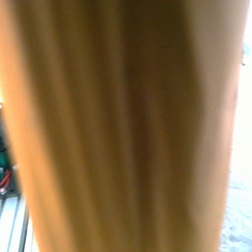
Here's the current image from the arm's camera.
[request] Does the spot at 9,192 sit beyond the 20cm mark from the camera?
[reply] yep
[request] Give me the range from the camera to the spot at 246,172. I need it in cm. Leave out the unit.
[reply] 48.5
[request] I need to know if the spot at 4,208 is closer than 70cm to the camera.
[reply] yep
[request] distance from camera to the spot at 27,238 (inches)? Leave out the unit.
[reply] 14.4
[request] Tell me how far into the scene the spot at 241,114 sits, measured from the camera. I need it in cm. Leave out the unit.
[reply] 69.1
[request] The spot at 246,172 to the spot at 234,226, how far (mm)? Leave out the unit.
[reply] 158
